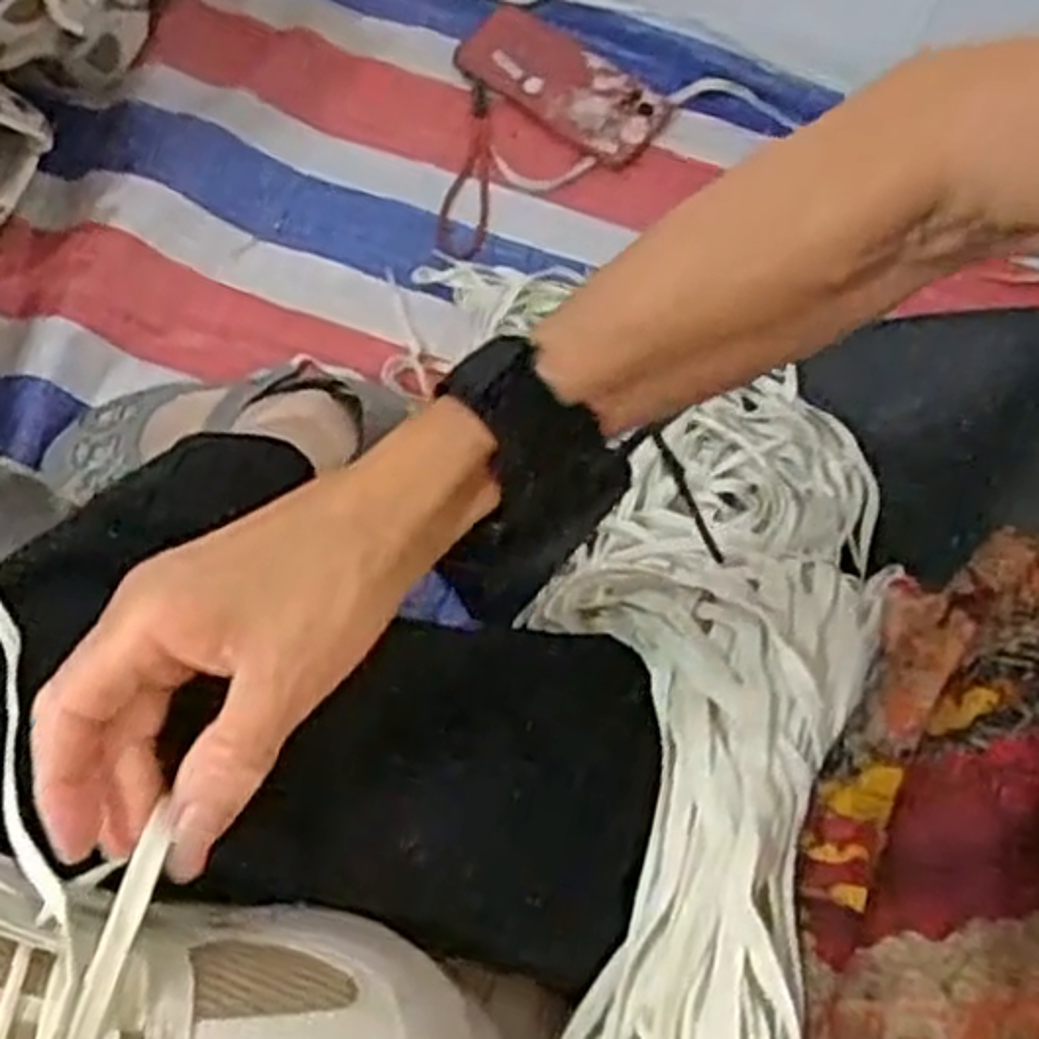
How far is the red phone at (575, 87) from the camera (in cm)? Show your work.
Opposite edges: (473, 32), (652, 141)
Physical size across the view ≈ 16.1 cm
Apparent size = √((652 − 473)² + (141 − 32)²) = 210 px
Focal length ≈ 1260 px
Distance from the camera = focal length × physical size ÷ apparent size = 1260 × 16.1 ÷ 210 = 96.6 cm
